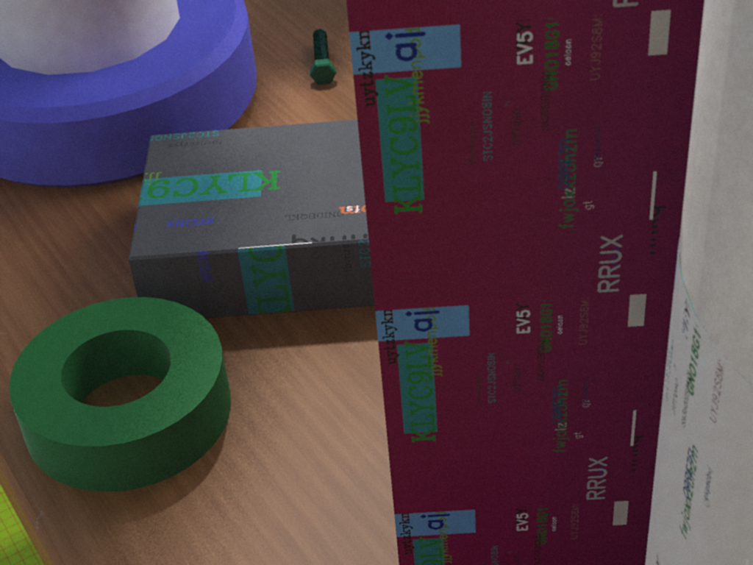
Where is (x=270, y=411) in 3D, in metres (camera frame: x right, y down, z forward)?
(-0.031, 0.038, 0.386)

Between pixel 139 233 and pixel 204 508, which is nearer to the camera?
pixel 204 508

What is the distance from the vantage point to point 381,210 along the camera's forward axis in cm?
23.4

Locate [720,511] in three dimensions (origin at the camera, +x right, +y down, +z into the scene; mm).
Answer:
(49, 33, 186)

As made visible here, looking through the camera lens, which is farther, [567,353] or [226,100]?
[226,100]

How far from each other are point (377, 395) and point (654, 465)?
0.12 m

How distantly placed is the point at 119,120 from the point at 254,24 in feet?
0.40

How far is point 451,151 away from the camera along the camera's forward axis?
226mm

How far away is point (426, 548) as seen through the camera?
0.973 feet

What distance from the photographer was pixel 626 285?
0.25 meters

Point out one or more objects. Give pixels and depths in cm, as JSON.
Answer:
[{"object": "bolt", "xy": [321, 61], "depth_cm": 51.9}]

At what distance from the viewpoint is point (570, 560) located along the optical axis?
30.1cm

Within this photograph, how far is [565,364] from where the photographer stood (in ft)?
0.85

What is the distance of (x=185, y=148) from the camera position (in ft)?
1.46

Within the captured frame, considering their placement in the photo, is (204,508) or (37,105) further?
(37,105)

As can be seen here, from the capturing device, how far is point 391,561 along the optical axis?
341mm

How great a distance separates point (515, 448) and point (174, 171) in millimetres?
201

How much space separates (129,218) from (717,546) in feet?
1.02
